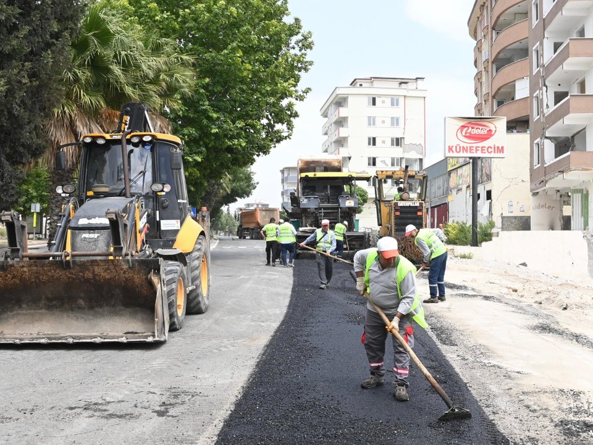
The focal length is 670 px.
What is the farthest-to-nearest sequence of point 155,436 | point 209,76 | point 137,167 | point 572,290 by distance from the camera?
point 209,76 > point 572,290 > point 137,167 > point 155,436

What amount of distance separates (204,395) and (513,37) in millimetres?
39262

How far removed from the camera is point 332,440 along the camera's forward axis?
4.67 m

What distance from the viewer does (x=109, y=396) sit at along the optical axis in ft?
18.2

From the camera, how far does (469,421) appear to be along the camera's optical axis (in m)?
5.23

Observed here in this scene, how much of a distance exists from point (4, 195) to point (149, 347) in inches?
186

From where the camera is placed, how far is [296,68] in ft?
88.2

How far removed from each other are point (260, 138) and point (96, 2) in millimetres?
7477

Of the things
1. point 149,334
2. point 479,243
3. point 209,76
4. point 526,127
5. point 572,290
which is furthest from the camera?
point 526,127

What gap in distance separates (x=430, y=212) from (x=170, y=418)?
162ft

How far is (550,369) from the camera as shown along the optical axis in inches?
287

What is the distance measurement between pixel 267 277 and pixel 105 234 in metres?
8.92

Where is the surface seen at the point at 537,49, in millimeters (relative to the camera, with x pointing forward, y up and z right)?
(32450, 8215, 11414)

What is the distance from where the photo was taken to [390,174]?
24642 mm

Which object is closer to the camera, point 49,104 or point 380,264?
point 380,264

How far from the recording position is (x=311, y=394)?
586 cm

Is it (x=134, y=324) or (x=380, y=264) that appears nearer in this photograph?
(x=380, y=264)

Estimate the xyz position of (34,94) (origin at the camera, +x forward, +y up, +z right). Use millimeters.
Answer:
(10819, 2105, -4293)

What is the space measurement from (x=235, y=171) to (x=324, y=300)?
59.7ft

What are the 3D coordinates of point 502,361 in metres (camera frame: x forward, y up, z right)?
(7.62, -1.55, 2.29)

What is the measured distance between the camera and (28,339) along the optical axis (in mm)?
7265

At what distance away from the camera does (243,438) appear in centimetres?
462

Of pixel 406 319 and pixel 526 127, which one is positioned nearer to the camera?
pixel 406 319
